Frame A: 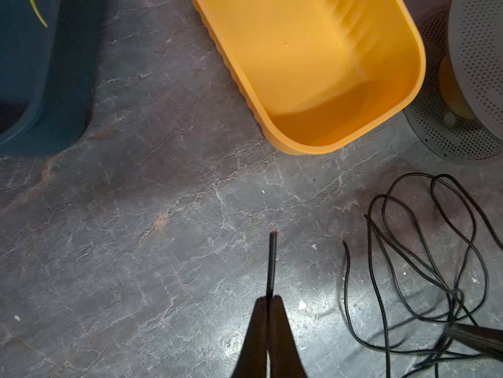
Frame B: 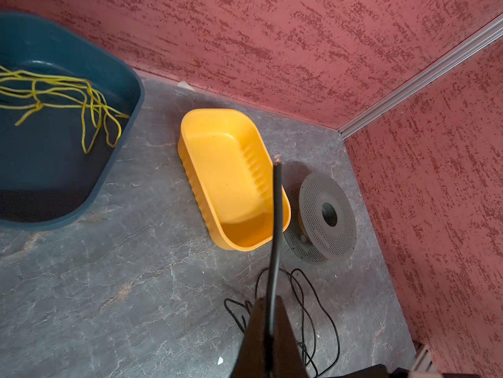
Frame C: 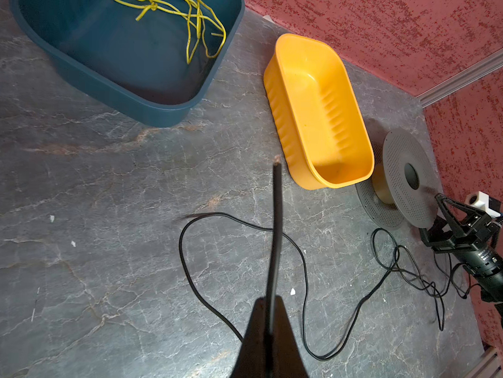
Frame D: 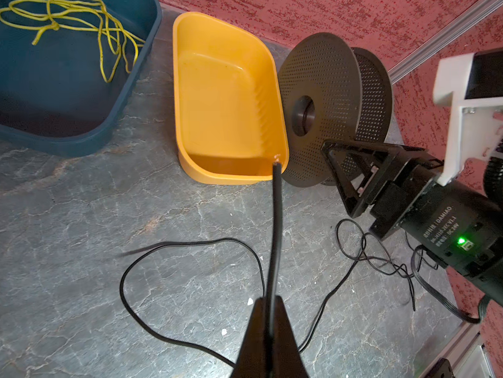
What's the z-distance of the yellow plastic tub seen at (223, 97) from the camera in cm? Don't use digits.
thirty-eight centimetres

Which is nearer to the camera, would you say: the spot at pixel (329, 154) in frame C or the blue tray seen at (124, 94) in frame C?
the blue tray seen at (124, 94) in frame C

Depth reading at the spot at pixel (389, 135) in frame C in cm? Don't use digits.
forty-one centimetres

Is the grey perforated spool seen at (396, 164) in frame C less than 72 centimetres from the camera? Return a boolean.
true

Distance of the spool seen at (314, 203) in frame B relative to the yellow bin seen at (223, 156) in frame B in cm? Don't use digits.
twenty-two centimetres

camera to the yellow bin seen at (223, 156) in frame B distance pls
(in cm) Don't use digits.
forty-five centimetres

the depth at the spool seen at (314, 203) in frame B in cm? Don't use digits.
forty-seven centimetres

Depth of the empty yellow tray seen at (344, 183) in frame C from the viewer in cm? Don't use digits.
thirty-two centimetres

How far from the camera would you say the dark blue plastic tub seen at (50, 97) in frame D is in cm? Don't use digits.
twenty-seven centimetres

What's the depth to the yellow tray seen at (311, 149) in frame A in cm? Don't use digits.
seventeen centimetres

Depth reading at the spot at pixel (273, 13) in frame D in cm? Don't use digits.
forty-four centimetres

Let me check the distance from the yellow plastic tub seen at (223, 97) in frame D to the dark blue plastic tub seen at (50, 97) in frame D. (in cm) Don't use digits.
twenty-two centimetres

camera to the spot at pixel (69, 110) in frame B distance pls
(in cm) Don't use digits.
thirty-two centimetres

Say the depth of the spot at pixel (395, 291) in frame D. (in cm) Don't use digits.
forty-five centimetres

